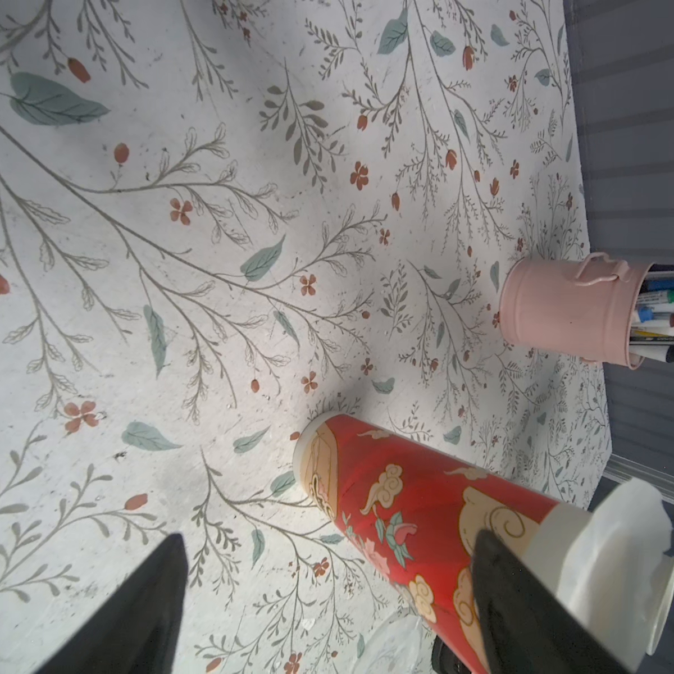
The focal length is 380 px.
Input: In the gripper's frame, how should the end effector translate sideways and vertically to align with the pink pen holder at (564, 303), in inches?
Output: 8.9 inches to the right; 1.8 inches down
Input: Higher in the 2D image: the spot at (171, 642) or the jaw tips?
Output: the jaw tips
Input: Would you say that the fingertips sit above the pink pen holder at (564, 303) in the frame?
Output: no
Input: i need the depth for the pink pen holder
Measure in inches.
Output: 14.1 inches
